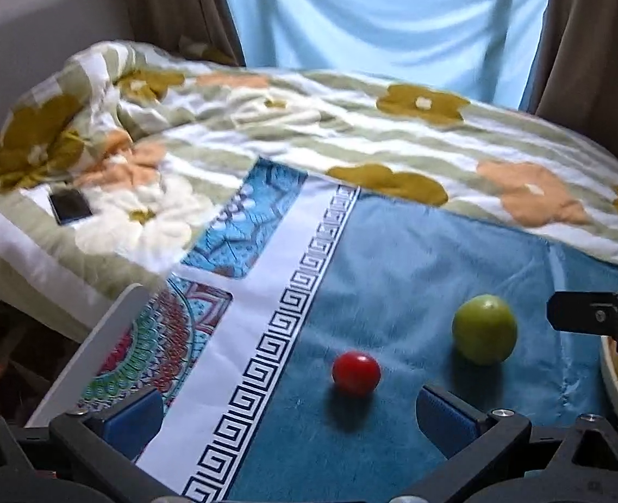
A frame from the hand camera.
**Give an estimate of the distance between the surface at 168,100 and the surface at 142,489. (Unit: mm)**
1200

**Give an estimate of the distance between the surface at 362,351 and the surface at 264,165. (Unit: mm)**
270

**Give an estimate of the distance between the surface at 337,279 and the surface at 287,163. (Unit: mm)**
588

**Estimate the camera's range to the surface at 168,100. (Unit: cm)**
108.7

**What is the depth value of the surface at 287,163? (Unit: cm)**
90.0

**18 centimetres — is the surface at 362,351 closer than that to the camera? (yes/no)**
No.

